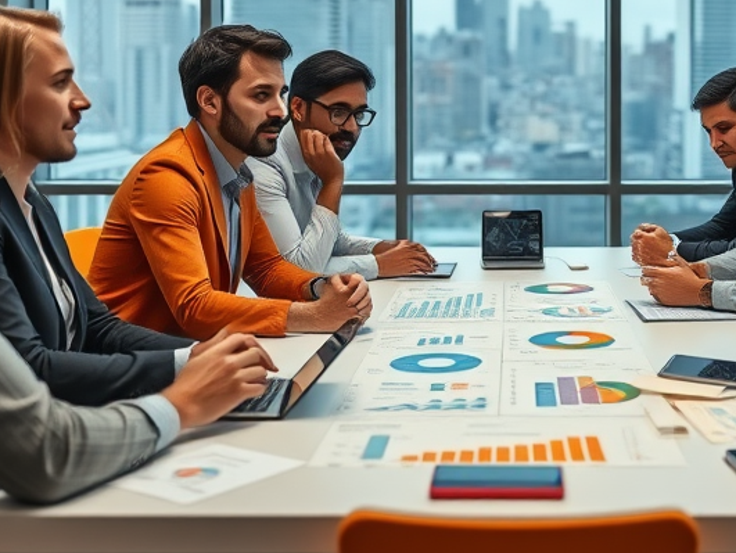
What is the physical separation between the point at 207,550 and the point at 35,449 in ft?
0.82

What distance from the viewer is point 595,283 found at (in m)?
3.36

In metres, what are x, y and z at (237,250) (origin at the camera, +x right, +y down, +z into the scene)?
(-0.35, -0.07, 3.07)

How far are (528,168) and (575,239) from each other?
531 mm

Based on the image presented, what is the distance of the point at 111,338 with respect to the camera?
8.05ft

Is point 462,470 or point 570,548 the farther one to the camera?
point 462,470

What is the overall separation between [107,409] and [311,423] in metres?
0.36

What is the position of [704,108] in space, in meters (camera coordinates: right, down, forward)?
(1.30, -0.64, 4.15)

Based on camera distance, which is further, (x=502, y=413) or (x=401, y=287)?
(x=401, y=287)

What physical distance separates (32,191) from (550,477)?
1.33m

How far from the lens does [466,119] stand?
273 inches

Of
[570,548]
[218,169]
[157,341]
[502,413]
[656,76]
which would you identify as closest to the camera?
[570,548]

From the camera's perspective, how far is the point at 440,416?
1.88 meters

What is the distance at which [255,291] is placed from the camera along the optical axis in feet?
10.9

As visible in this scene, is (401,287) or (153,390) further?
(401,287)

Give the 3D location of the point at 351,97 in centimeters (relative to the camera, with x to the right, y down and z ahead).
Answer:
(-6, -62, 385)

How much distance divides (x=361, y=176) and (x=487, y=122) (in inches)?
33.8

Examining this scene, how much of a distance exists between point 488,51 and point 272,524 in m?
5.75

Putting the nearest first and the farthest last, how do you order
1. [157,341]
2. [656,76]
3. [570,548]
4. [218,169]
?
1. [570,548]
2. [157,341]
3. [218,169]
4. [656,76]

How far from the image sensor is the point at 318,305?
2.62 meters

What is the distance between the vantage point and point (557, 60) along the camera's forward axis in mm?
6796

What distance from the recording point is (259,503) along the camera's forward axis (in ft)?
4.90

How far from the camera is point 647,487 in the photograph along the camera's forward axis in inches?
59.3
